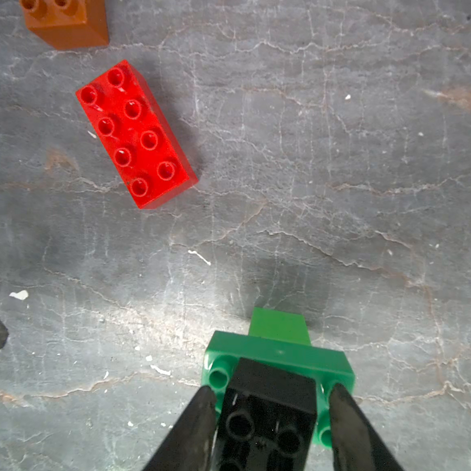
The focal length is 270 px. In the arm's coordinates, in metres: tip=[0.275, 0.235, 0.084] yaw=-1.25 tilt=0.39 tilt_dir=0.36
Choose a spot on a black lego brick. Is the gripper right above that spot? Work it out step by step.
Black lego brick: at (270, 412)
Spot straight below the gripper: (273, 397)
Offset right in the picture ≈ -0.001 m
Offset up in the picture ≈ -0.002 m
Picture right, in the arm's axes = (cos(yaw), sin(yaw)) = (cos(-1.25), sin(-1.25)) = (0.315, -0.949)
Picture up, in the arm's axes = (-sin(yaw), cos(yaw)) = (0.949, 0.315)
Move = offset right * picture right + offset up * picture up = -0.001 * (0.315, -0.949) + (-0.002) * (0.949, 0.315) = (-0.002, 0.000) m
New position = tip + move = (0.275, 0.235) + (-0.002, 0.000) = (0.273, 0.235) m
Distance to move = sqrt((-0.002)^2 + 0.000^2) = 0.002 m
Lined up (within 0.02 m)? 0.002 < 0.02, so yes
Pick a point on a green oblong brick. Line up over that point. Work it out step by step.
Green oblong brick: at (278, 350)
Spot straight below the gripper: (273, 397)
Offset right in the picture ≈ 0.002 m
Offset up in the picture ≈ 0.006 m
Picture right, in the arm's axes = (cos(yaw), sin(yaw)) = (cos(-1.25), sin(-1.25)) = (0.315, -0.949)
Picture up, in the arm's axes = (-sin(yaw), cos(yaw)) = (0.949, 0.315)
Move = offset right * picture right + offset up * picture up = 0.002 * (0.315, -0.949) + 0.006 * (0.949, 0.315) = (0.006, 0.000) m
New position = tip + move = (0.275, 0.235) + (0.006, 0.000) = (0.281, 0.235) m
Distance to move = sqrt(0.006^2 + 0.000^2) = 0.006 m
Lined up before moving (within 0.02 m)? 0.006 < 0.02, so yes
